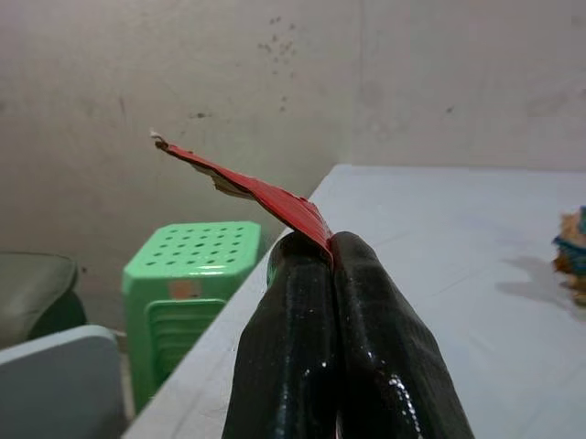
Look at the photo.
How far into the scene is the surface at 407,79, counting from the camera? 82.0 centimetres
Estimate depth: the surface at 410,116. 83.6 centimetres
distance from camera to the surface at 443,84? 82.0 centimetres
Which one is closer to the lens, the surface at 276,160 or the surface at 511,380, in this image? The surface at 511,380
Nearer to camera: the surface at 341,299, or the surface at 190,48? The surface at 341,299
